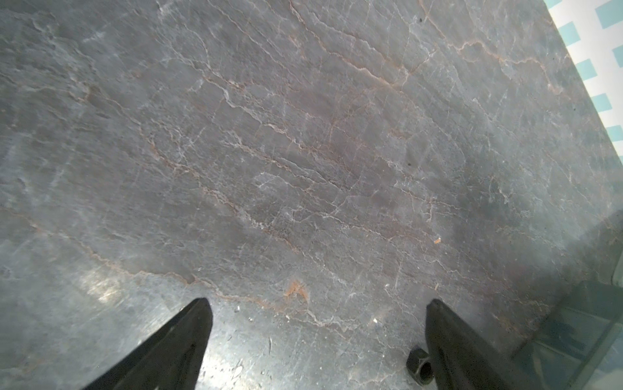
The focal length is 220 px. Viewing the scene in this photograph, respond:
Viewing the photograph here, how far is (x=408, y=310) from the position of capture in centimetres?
19.0

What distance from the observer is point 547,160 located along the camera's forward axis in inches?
10.75

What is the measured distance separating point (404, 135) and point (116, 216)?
8.48 inches

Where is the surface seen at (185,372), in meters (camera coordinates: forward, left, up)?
(0.081, 0.048, -0.064)

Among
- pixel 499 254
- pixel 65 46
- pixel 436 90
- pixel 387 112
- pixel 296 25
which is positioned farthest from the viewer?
pixel 499 254

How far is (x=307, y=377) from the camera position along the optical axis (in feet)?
0.517

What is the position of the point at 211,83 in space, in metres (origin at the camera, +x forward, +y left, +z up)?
(0.143, 0.068, 0.066)

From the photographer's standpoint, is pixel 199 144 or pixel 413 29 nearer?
pixel 199 144

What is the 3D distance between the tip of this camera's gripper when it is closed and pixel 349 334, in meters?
0.098

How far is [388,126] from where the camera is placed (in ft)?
0.627

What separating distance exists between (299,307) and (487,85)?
0.285 meters

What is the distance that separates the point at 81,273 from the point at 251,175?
0.103m

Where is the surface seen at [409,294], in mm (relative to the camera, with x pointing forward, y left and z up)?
(191, -84, -86)

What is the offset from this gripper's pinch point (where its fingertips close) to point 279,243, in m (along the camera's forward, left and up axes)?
(0.059, 0.025, 0.015)

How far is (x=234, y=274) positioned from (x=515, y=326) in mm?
304

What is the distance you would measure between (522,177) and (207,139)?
1.095 feet

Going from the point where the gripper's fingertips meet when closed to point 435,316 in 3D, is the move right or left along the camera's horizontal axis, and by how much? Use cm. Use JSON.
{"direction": "right", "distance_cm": 4.9}

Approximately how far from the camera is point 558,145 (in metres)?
0.283

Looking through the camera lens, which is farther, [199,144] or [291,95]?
[291,95]

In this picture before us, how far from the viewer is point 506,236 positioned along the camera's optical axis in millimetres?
240

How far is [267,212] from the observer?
0.152 metres

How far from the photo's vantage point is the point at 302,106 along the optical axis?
6.47 inches

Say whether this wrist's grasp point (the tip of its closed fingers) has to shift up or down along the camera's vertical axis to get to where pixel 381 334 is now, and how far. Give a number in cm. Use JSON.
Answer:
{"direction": "down", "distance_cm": 6.2}

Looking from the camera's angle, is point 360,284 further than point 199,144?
Yes

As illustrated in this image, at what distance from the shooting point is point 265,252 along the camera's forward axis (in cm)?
15.1

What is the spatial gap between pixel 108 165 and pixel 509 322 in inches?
14.92

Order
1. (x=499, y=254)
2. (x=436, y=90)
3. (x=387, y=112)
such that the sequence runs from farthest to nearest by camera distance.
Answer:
(x=499, y=254) → (x=436, y=90) → (x=387, y=112)
